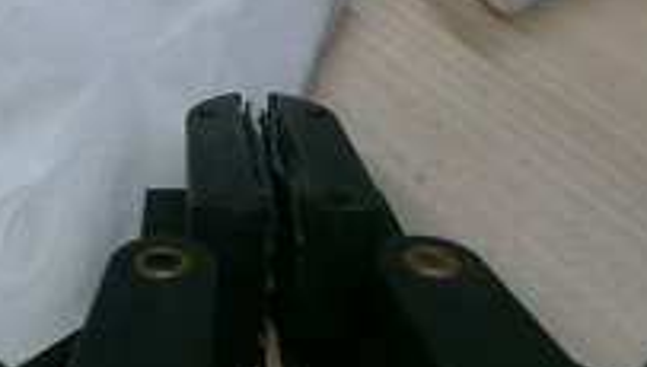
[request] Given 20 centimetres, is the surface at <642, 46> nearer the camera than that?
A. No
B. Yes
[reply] B. Yes
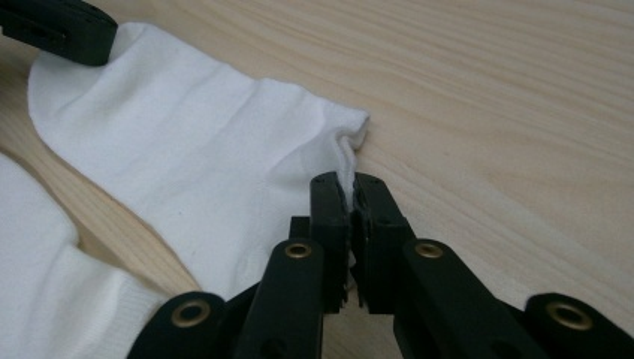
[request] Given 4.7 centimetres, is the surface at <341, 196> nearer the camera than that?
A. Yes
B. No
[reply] B. No
